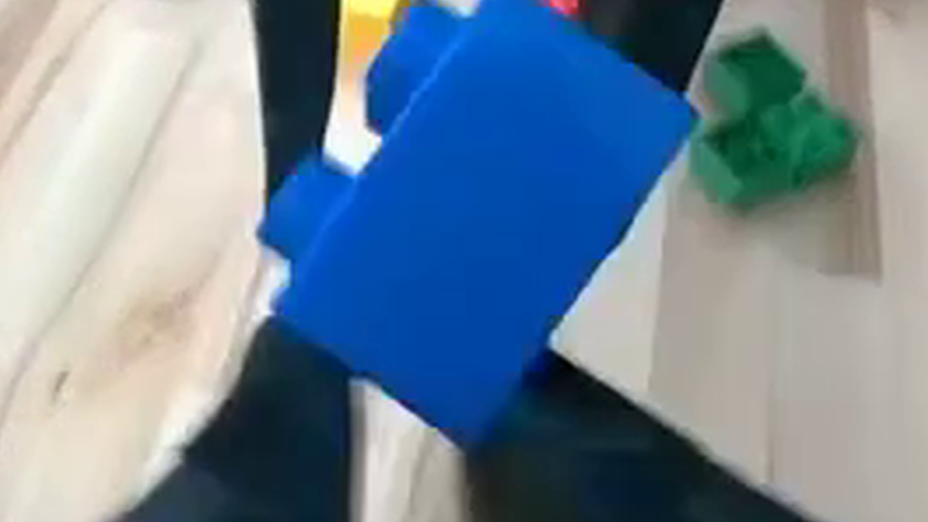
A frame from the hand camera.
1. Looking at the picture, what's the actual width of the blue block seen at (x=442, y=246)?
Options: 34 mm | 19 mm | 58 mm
19 mm
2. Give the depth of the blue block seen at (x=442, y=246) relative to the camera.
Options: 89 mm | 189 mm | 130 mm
89 mm
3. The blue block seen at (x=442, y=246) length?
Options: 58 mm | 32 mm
32 mm
